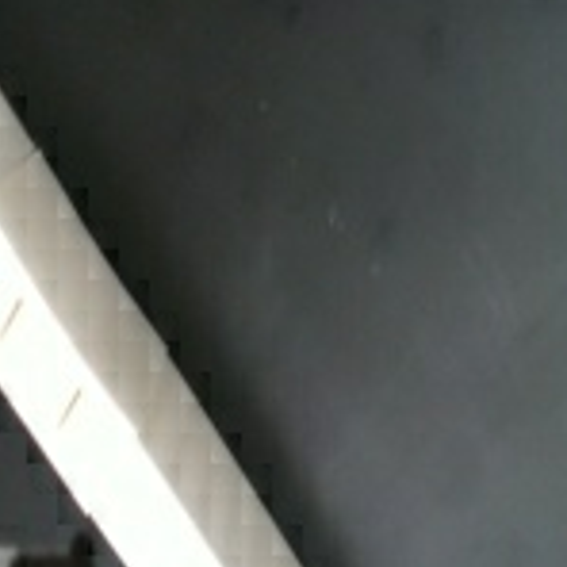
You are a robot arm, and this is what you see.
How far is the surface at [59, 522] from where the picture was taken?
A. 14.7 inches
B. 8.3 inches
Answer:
B. 8.3 inches
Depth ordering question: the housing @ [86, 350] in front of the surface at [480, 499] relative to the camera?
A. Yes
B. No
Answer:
A. Yes
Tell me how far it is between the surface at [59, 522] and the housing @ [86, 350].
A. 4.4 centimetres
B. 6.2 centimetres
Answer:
B. 6.2 centimetres
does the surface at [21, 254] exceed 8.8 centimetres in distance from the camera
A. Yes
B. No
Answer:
A. Yes
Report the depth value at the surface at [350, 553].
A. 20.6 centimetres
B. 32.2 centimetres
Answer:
A. 20.6 centimetres
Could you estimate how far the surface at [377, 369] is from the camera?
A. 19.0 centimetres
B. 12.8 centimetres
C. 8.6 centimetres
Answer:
A. 19.0 centimetres
